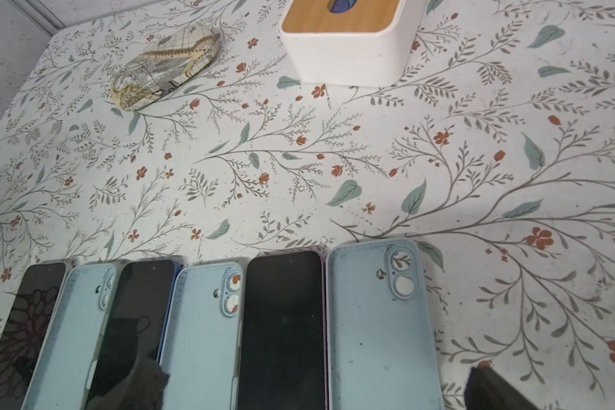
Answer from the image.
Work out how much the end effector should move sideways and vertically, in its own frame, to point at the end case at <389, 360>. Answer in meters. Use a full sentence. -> Aligning the claw with the end case at <389, 360> in the gripper's frame takes 0.053 m right and 0.105 m down.
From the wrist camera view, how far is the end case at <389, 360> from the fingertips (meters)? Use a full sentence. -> The separation between the fingertips and the end case at <389, 360> measures 0.148 m.
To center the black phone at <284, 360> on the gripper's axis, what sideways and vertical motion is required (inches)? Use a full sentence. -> To center the black phone at <284, 360> on the tool axis, the gripper moves 0.9 in left and 4.7 in down.
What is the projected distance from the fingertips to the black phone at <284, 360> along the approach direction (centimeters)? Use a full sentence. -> The remaining forward travel before the fingers are even with the black phone at <284, 360> is 10.2 cm.
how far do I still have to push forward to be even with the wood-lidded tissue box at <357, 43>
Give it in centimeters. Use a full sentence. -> The approach depth from the fingertips to the wood-lidded tissue box at <357, 43> is about 25.1 cm.
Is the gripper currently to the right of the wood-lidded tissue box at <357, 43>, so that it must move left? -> Nope
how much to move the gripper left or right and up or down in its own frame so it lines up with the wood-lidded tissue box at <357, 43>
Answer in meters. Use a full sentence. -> In the gripper's own frame, pointing the fingers straight at the wood-lidded tissue box at <357, 43> calls for a shift of 0.040 m right and 0.081 m up.
